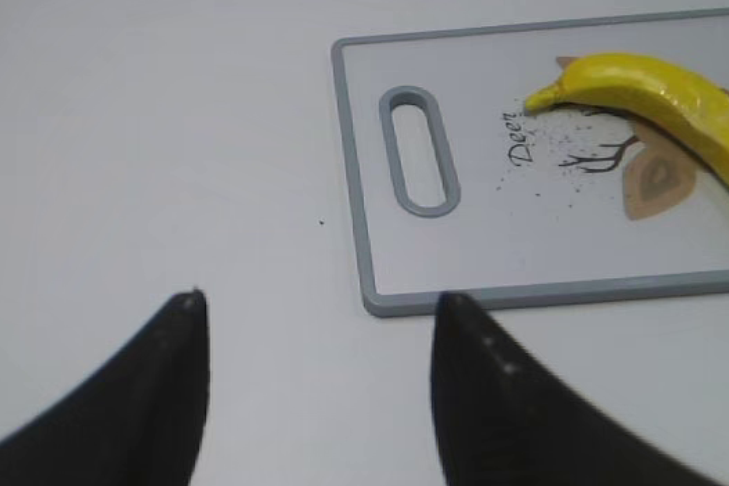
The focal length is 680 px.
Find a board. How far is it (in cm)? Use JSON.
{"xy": [570, 204], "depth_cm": 39.7}
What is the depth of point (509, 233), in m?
0.387
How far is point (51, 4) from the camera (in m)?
0.561
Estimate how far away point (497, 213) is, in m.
0.396
